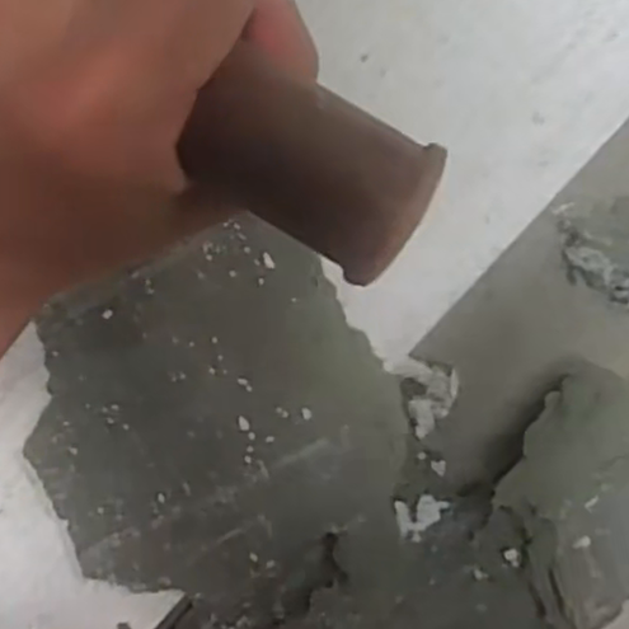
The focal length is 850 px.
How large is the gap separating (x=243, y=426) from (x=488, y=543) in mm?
135

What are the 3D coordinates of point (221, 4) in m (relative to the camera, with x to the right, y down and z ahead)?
(-0.018, -0.059, 0.155)

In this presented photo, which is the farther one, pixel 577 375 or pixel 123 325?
pixel 577 375

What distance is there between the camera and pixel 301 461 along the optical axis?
288mm

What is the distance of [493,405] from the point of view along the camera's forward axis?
35.6cm

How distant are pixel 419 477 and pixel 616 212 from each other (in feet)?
0.425

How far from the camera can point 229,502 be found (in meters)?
0.286

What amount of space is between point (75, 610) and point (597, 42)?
0.826 ft

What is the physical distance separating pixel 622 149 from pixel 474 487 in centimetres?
14.5

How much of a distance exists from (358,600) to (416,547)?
3.1cm

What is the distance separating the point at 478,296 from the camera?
0.352 metres

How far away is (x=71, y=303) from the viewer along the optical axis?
26.0cm

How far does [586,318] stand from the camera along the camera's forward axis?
35.9cm

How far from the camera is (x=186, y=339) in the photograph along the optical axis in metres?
0.270

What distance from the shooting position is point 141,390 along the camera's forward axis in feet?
0.890

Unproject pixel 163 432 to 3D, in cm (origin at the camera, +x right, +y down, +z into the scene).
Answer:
(-5.0, 3.7, 27.6)

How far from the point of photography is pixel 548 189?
28.8 centimetres

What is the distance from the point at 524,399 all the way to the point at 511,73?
0.137 m

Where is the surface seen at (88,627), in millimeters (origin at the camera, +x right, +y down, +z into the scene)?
(-76, 102, 290)
